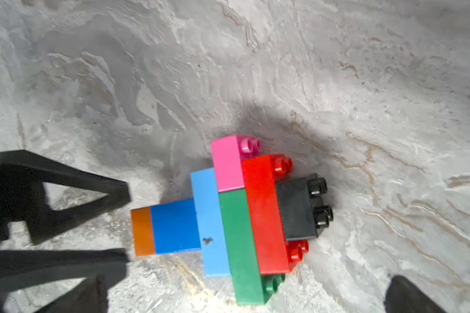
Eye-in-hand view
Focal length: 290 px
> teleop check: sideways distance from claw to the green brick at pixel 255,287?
right by 4 millimetres
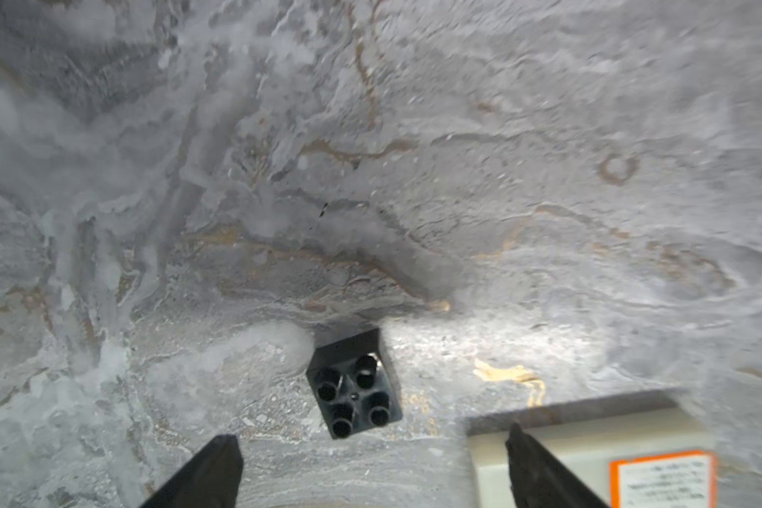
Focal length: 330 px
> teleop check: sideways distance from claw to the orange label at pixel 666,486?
right by 123 millimetres
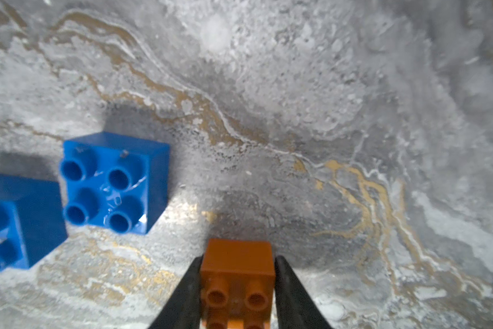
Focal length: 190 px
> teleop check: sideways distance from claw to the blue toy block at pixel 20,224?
left by 93 millimetres
